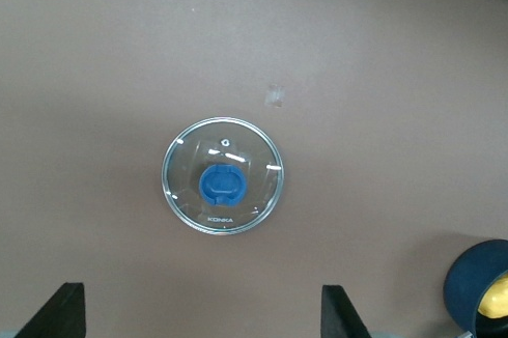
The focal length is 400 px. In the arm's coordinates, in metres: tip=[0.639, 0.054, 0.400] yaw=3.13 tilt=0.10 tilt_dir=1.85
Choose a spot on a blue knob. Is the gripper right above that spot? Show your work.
Blue knob: pixel (223, 185)
Going straight down, the gripper lands at: (214, 131)
Offset right in the image ≈ 0.011 m
Offset up in the image ≈ -0.063 m
Image right, in the arm's axes = (cos(yaw), sin(yaw)) = (cos(3.13), sin(3.13)) = (-1.000, 0.012)
Image up, in the arm's axes = (-sin(yaw), cos(yaw)) = (-0.012, -1.000)
Move = offset right * image right + offset up * image up = 0.011 * (-1.000, 0.012) + (-0.063) * (-0.012, -1.000) = (-0.010, 0.063) m
New position = tip + move = (0.639, 0.054) + (-0.010, 0.063) = (0.629, 0.117) m
Distance to move = sqrt((-0.010)^2 + 0.063^2) = 0.064 m
Lined up (within 0.02 m)? 0.064 >= 0.02, so no
